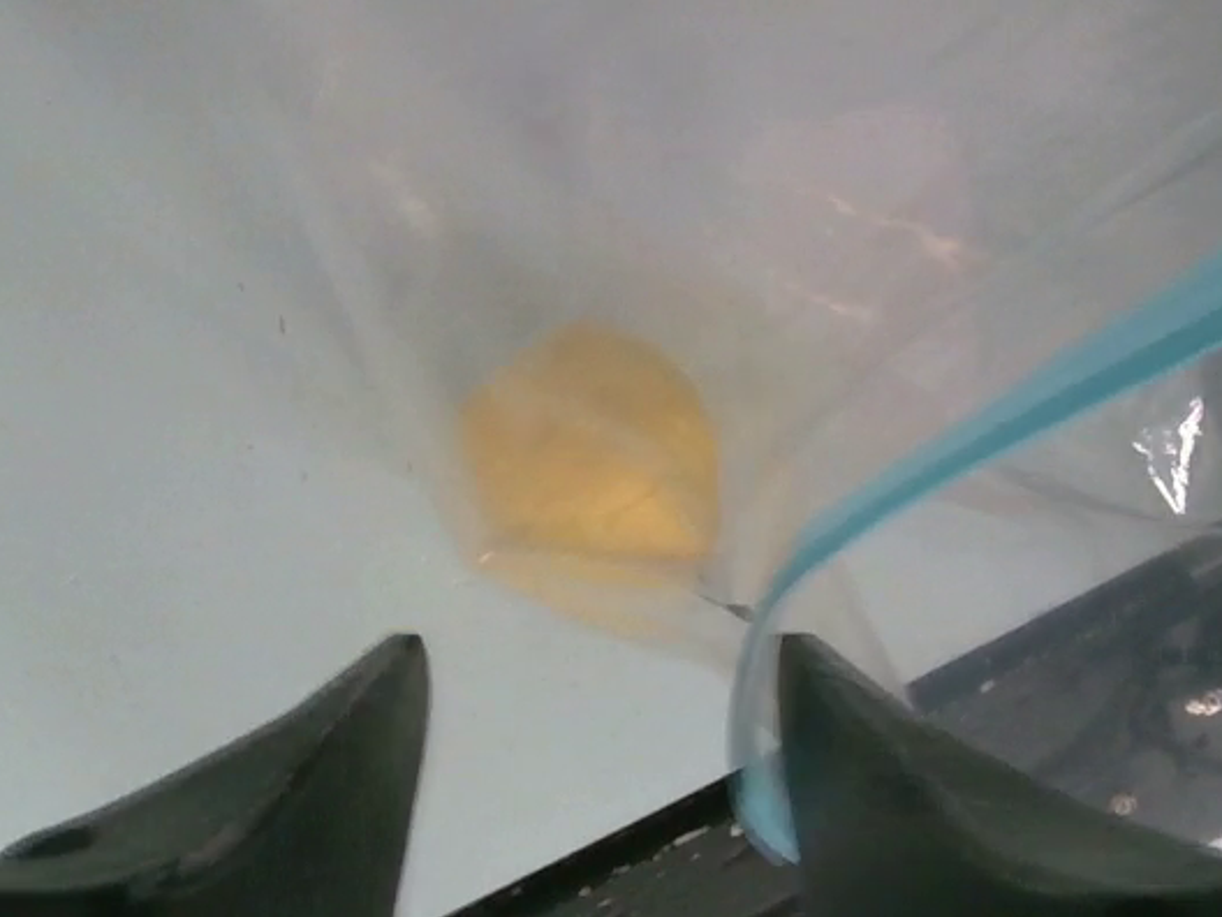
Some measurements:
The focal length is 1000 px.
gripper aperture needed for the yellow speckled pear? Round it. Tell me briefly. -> 4 inches, roughly.
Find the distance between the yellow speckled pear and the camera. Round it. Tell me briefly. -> 14 inches, roughly.
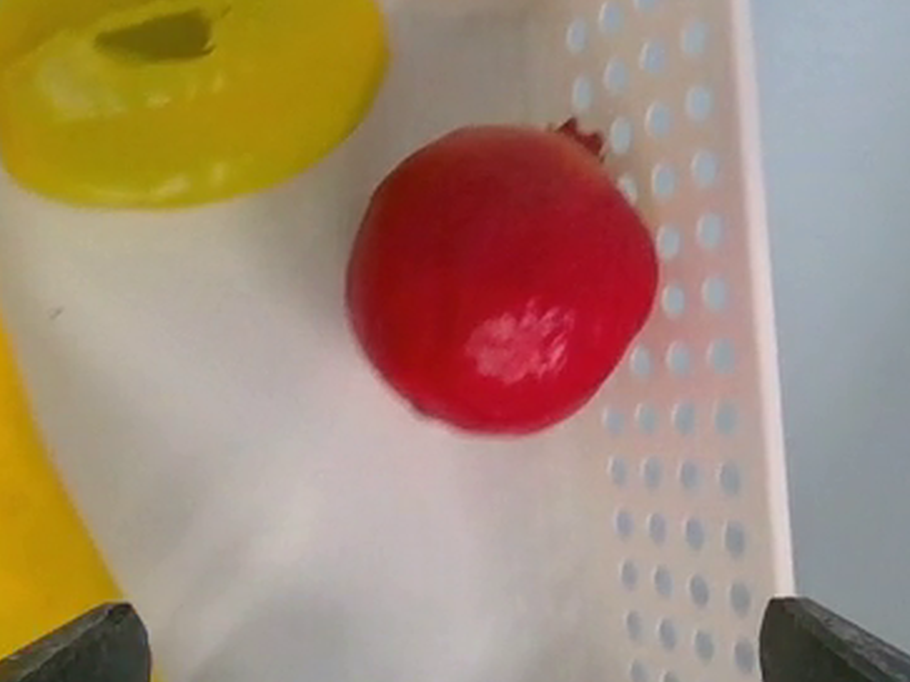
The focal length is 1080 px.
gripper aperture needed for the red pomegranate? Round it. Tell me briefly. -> 3 inches, roughly.
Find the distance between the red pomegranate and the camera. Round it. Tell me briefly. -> 9 inches, roughly.
